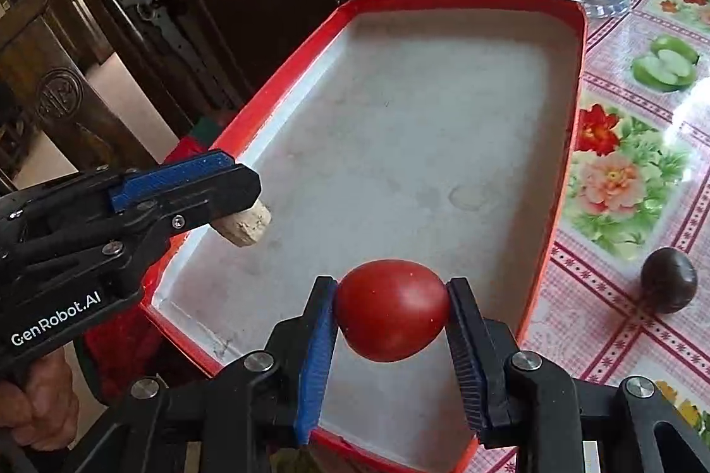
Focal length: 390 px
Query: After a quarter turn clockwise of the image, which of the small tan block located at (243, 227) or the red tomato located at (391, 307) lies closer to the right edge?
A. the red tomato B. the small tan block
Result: B. the small tan block
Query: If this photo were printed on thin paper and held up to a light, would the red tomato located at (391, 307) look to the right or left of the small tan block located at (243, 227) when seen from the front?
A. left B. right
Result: B. right
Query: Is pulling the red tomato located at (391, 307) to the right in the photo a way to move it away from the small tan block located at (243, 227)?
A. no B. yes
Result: B. yes
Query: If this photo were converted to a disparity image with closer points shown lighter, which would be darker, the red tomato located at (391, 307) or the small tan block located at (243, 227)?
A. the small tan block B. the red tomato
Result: A. the small tan block
